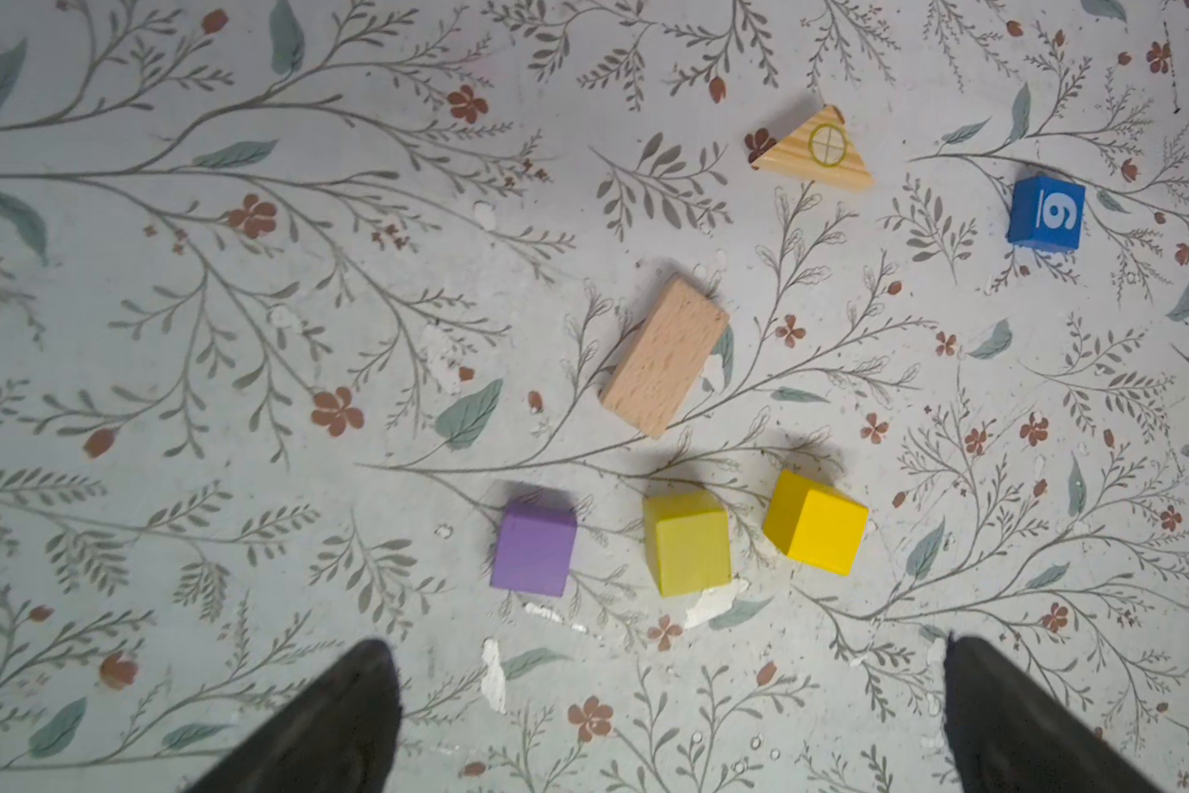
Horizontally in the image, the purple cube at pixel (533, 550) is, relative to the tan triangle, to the left.
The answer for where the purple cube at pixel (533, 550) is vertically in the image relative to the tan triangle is down.
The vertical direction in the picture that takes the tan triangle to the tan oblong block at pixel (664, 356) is down.
